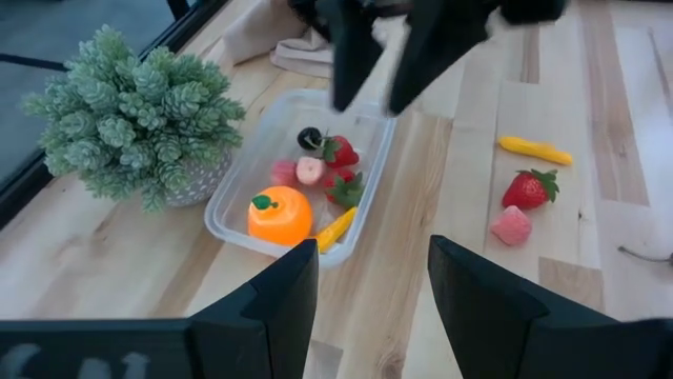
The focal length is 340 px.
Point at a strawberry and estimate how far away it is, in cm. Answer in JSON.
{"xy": [533, 188], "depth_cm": 28.5}
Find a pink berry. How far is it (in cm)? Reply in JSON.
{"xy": [510, 226], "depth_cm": 27.1}
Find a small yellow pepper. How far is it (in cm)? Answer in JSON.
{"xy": [541, 151], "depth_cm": 32.9}
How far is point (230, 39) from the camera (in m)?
0.439
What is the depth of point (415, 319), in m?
0.258
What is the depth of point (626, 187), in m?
0.309
